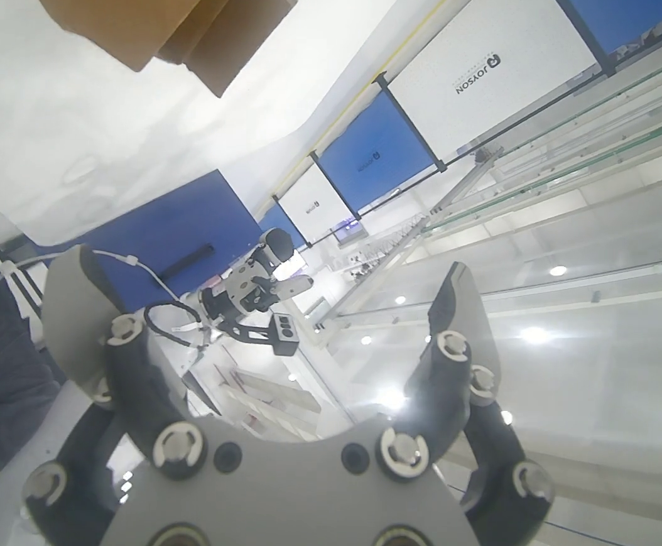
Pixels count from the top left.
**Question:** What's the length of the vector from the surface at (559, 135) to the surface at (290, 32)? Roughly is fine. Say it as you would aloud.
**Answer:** Six hundred eight centimetres

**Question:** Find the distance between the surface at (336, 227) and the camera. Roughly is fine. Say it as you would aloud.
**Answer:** Four hundred ninety-one centimetres

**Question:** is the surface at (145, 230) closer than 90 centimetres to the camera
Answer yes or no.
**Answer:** Yes

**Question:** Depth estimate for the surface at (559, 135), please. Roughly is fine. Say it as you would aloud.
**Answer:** Four hundred eighty-two centimetres

